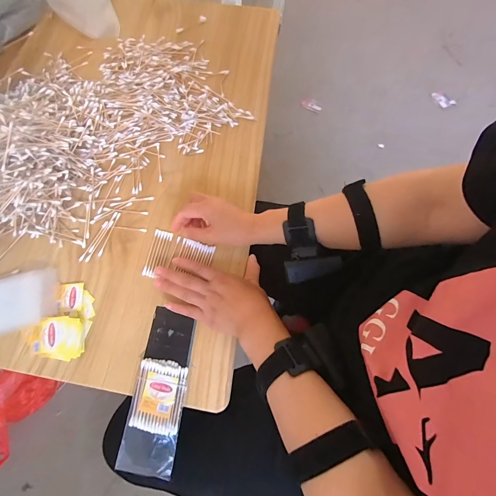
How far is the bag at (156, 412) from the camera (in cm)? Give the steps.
Edges: (164, 360), (141, 476)
Actual size ≈ 14.2 cm
Apparent size = √((164 - 141)² + (476 - 360)²) = 118 px
Focal length ≈ 290 px
Distance = focal length × actual size / apparent size = 290 × 14.2 / 118 = 34.9 cm
